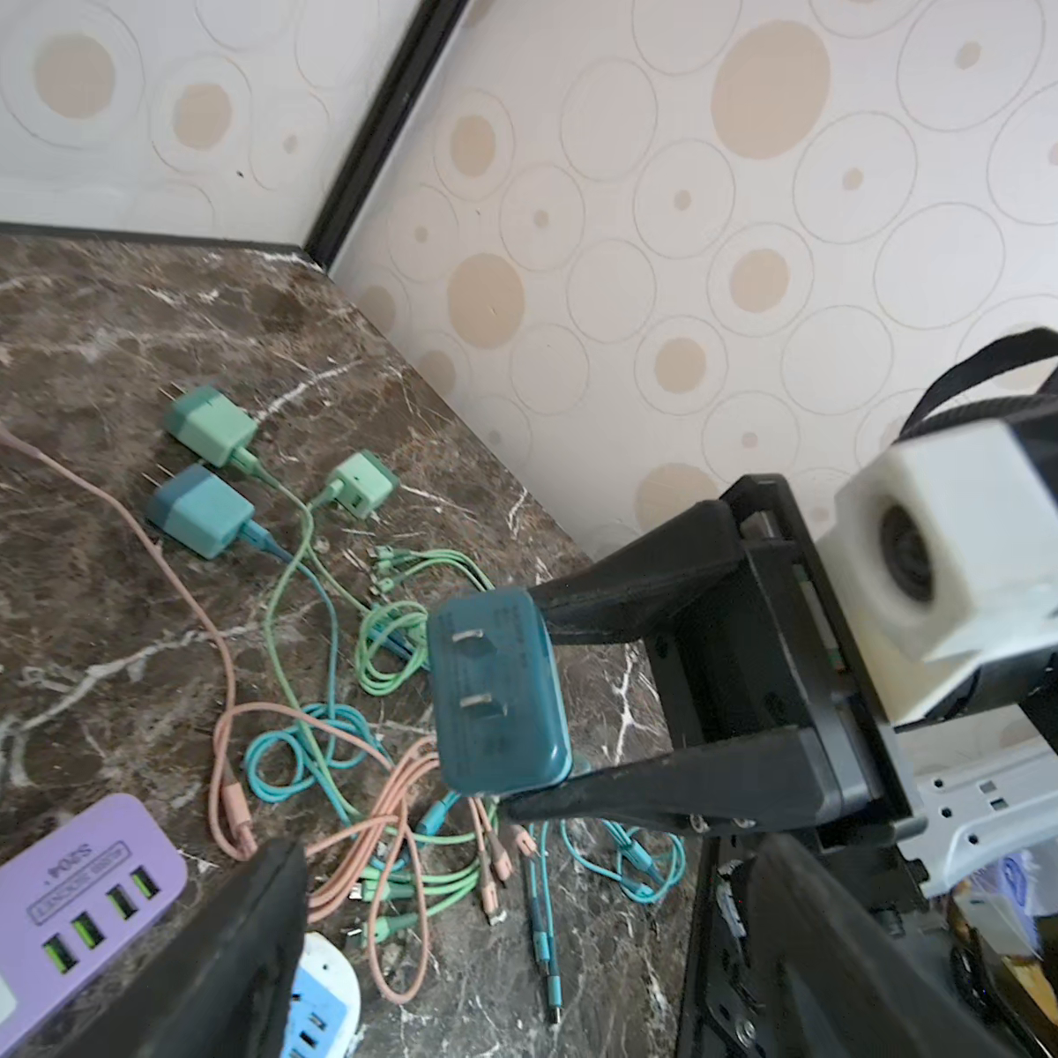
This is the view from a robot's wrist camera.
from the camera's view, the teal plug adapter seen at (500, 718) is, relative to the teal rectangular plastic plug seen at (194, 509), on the right.
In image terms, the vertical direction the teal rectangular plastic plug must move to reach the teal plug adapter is down.
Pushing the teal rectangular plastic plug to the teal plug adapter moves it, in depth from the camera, closer
